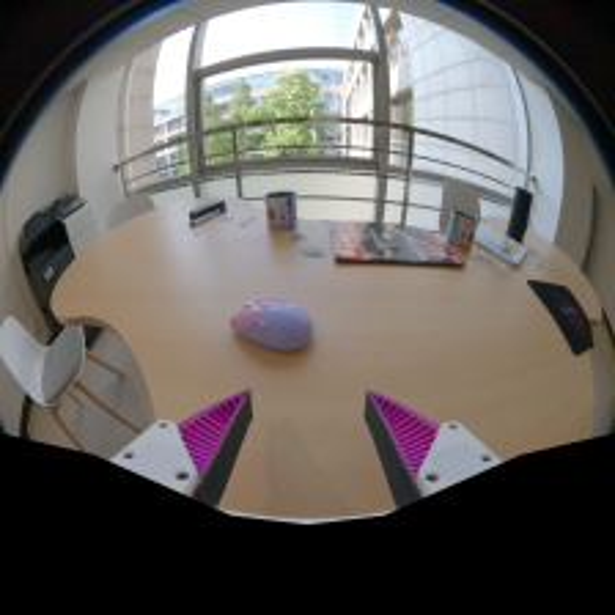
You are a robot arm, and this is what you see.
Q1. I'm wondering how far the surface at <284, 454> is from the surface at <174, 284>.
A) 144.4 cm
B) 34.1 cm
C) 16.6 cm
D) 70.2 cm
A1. B

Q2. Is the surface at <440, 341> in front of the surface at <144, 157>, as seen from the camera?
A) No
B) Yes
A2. B

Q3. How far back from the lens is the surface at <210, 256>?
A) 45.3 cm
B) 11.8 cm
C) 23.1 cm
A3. A

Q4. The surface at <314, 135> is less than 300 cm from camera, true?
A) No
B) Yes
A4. B

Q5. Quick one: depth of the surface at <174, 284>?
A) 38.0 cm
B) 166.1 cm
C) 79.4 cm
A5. A

